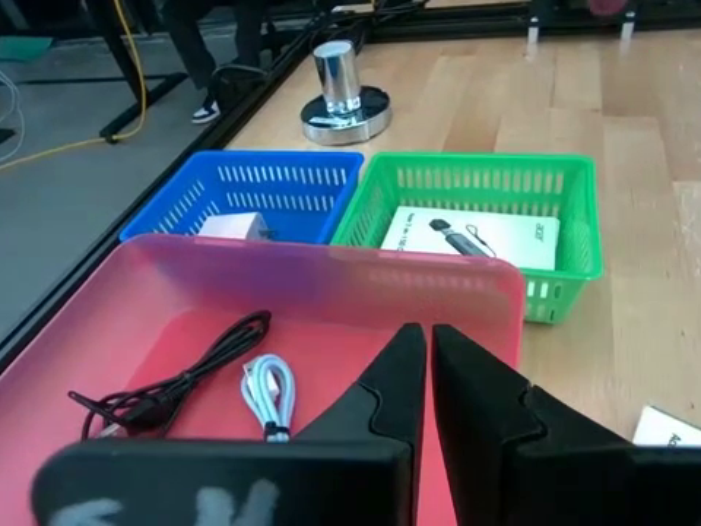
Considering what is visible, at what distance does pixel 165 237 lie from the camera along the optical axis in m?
0.311

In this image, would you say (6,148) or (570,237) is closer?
(570,237)

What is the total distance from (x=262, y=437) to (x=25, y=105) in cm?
425.1

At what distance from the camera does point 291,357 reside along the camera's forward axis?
0.301 metres

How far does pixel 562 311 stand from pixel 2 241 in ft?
8.820

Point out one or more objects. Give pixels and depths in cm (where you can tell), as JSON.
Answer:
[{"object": "small white-pink block", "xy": [230, 228]}, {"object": "white card", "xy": [469, 238], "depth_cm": 32.4}]

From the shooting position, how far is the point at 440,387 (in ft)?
0.306

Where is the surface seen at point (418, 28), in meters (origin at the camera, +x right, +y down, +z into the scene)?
(0.093, -0.319, 0.641)

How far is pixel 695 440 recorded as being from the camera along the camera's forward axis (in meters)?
0.206

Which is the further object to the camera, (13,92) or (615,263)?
(13,92)

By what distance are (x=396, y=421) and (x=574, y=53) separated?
0.604 meters

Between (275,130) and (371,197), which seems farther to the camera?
(275,130)

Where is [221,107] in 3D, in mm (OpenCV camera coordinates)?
(-168, -204, 629)

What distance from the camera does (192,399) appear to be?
0.953 feet

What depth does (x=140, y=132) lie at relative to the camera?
2.879 meters

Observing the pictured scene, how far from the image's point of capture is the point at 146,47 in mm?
3797

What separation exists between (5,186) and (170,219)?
2967 mm

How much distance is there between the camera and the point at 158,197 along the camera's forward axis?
36.2 centimetres
